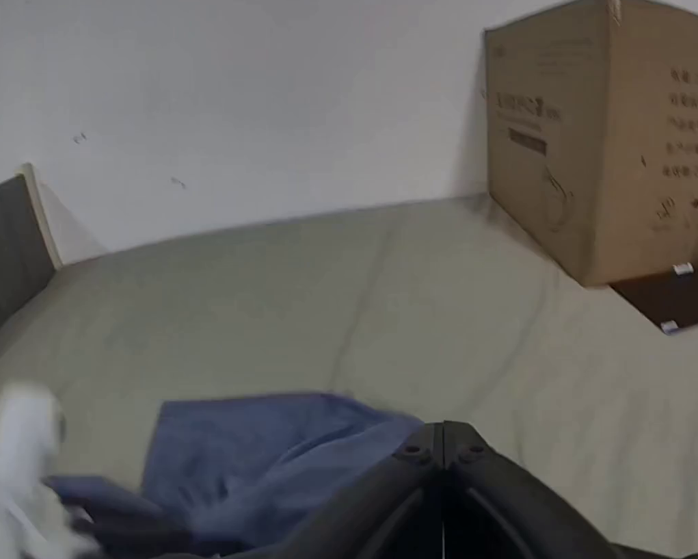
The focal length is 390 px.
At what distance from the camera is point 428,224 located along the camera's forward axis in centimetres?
93.1

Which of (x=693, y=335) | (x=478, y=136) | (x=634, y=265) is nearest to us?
(x=693, y=335)

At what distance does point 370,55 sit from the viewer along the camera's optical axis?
0.943m

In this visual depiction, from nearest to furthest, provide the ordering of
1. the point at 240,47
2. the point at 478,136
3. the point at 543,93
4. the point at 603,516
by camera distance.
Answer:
the point at 603,516, the point at 543,93, the point at 240,47, the point at 478,136

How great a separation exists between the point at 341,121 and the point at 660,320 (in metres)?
0.914

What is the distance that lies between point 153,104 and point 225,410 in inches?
37.27

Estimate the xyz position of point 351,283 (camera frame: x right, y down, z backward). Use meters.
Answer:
(0.005, 0.008, -0.721)

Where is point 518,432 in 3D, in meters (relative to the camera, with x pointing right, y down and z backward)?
(0.172, 0.165, -0.363)

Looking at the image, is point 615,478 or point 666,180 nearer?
point 615,478

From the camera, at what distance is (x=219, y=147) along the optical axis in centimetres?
106.4

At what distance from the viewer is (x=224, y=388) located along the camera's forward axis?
516 millimetres

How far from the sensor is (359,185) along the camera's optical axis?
1.118m

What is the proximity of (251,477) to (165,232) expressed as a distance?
1000 millimetres

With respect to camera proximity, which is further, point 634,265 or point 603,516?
point 634,265

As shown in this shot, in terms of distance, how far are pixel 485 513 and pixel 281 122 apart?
43.44 inches

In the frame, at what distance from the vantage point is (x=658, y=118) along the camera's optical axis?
42.6 centimetres

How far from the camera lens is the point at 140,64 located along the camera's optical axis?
94.2cm

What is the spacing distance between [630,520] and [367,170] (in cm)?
103.1

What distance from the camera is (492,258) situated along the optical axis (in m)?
0.725

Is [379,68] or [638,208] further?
[379,68]

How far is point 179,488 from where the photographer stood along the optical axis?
0.375m

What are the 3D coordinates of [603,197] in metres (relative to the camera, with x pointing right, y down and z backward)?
(0.390, -0.129, -0.501)

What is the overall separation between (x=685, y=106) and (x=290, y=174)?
0.981 m
